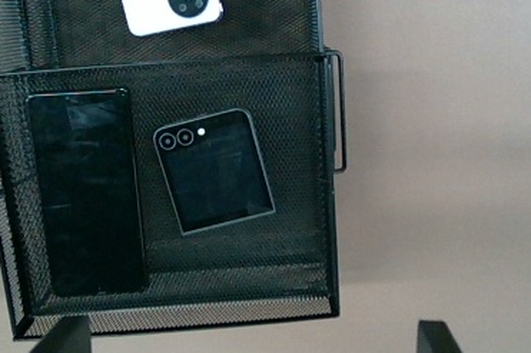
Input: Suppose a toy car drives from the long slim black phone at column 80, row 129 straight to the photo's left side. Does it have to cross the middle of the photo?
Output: no
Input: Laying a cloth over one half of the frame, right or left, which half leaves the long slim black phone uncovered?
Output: right
